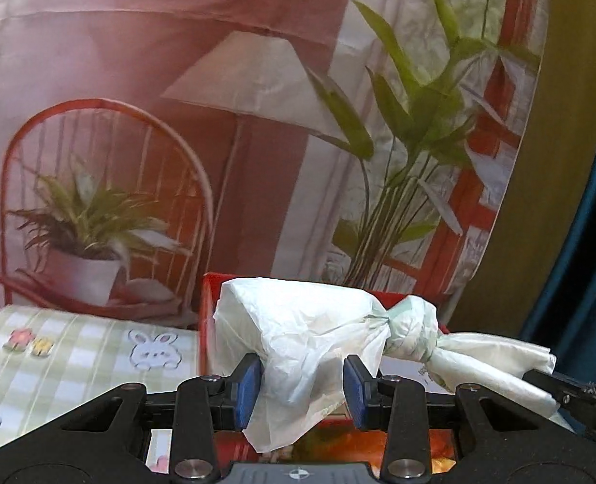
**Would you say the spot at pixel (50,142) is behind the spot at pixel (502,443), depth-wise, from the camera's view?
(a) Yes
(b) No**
(a) Yes

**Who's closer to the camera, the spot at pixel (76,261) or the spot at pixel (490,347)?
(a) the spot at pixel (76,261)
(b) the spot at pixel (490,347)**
(b) the spot at pixel (490,347)

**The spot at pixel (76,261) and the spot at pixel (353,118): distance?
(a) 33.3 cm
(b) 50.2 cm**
(b) 50.2 cm

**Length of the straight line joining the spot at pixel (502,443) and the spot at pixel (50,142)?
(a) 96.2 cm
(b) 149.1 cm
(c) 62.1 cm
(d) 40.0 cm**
(c) 62.1 cm

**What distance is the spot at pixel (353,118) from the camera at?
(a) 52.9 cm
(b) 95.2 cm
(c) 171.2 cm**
(a) 52.9 cm

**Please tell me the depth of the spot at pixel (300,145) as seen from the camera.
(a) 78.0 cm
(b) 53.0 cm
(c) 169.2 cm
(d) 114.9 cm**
(b) 53.0 cm

